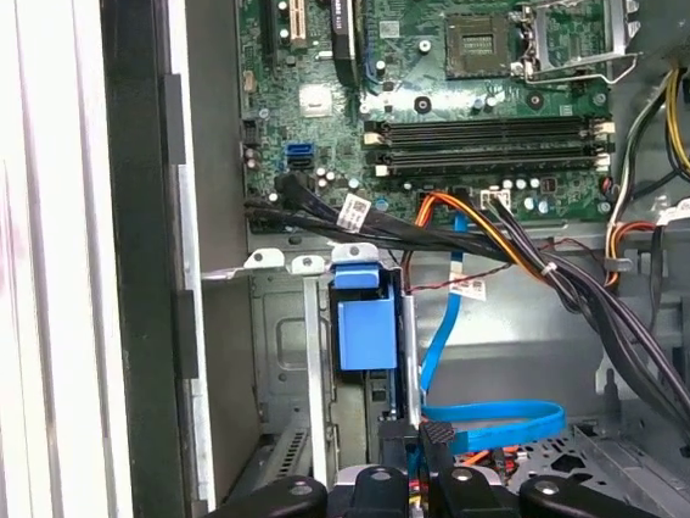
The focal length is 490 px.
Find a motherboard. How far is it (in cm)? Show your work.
Location: (388, 88)
Edges: (241, 90), (607, 90)
Size in pixels = 607 - 241 = 366 px
True size ~ 24.3 cm
Depth = focal length * true size / size in pixels = 490 * 24.3 / 366 = 32.5 cm
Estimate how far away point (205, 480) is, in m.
0.174
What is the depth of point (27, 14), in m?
0.166
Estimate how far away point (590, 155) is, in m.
0.309
